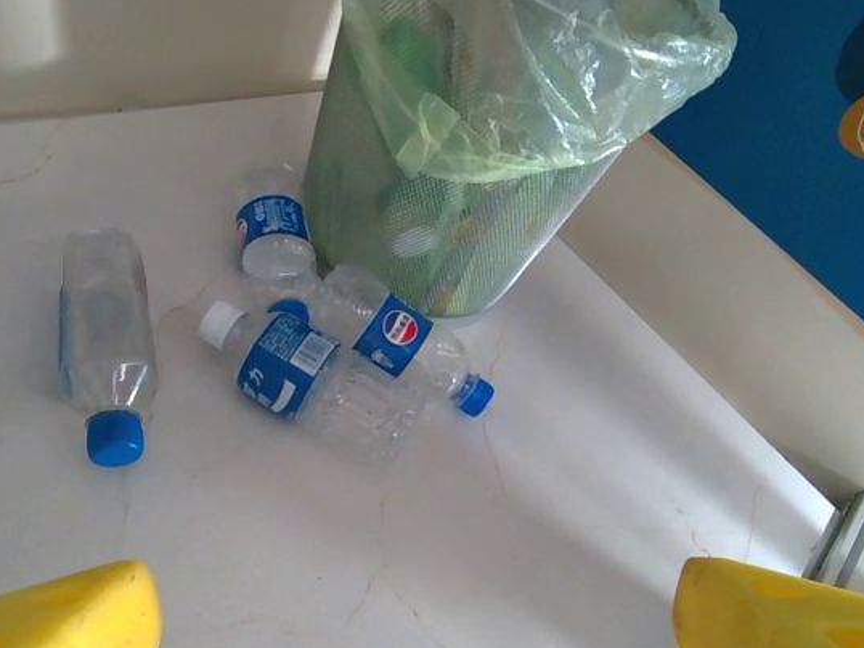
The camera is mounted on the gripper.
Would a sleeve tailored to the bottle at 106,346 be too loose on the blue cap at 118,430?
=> yes
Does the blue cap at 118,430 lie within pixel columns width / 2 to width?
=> no
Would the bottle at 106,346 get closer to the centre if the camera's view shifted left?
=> yes
